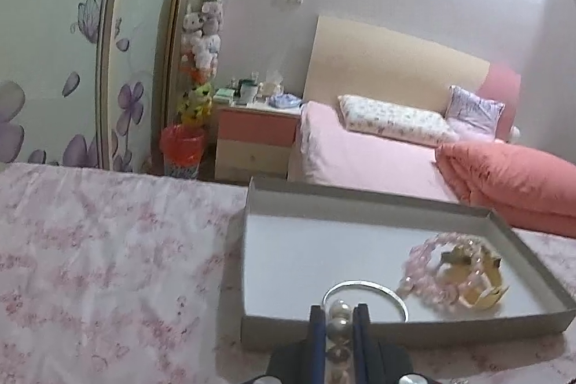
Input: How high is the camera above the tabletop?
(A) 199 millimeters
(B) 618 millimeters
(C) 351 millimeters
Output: A
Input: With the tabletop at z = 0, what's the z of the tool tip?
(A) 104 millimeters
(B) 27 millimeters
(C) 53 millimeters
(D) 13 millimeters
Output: A
